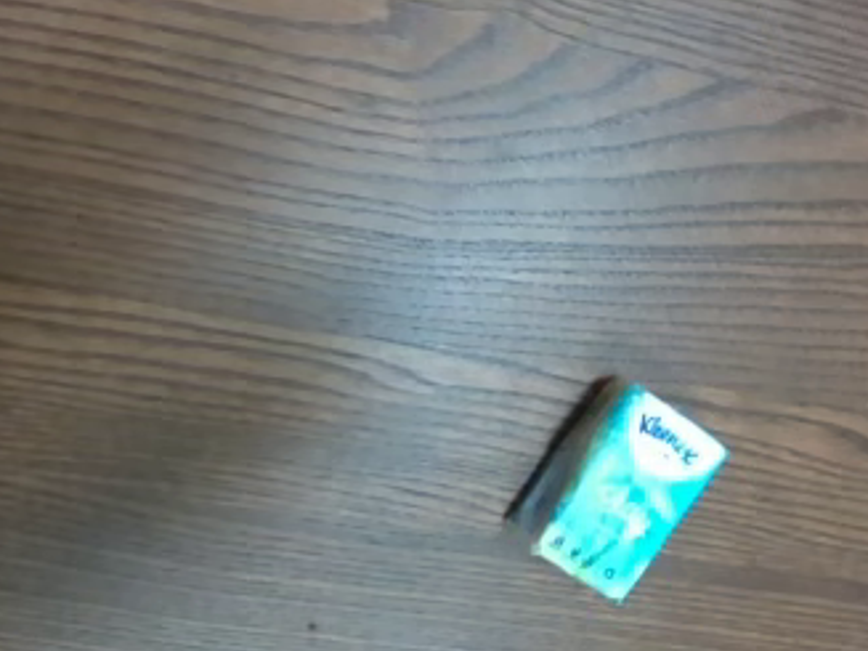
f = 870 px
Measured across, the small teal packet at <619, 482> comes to 54 mm.
